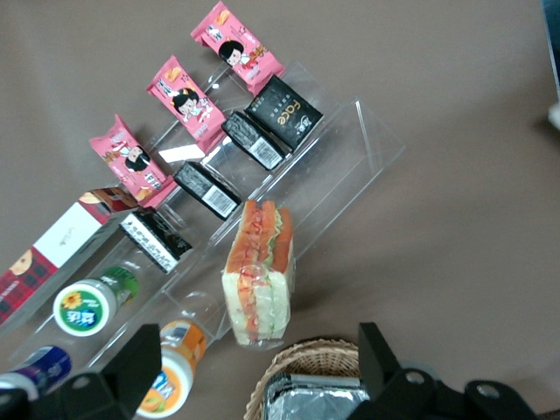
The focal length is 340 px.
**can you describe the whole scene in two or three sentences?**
a clear plastic tiered stand sits on a plain greyish-brown surface, holding small snack packets, dark boxes, a plaid-patterned box and some white-lidded tubs. a wrapped sandwich is at the stand's edge, and a wicker basket with a shiny silver package in it is near the bottom. black gripper parts poke in from the lower edge.

**How far does the spot at (171,372) sit to either side of the jaws?**
Measured sideways from the fingers, the position of the spot at (171,372) is 8.4 cm left.

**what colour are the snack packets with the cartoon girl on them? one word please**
pink

**The wicker basket at (306,359), left or right of the fingertips, and how much?**
Lining my fingers up with the wicker basket at (306,359) takes a sideways move of 4.0 cm right.

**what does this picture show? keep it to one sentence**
a clear stepped display stand holding packaged snacks and tubs, with a wrapped sandwich at its edge and a wicker basket nearby, seen from above a robot's gripper.

**How far is the spot at (171,372) from the tool's pointing line, up or down, in the wrist camera image?**
In the gripper's frame, the spot at (171,372) sits relative to its pointing line, up or down, at 9.5 cm down.

**Relative to the claw's center line in the wrist camera, how far up or down is the wicker basket at (306,359)?**
In the gripper frame, the wicker basket at (306,359)'s up/down displacement from the approach line is 19.1 cm down.

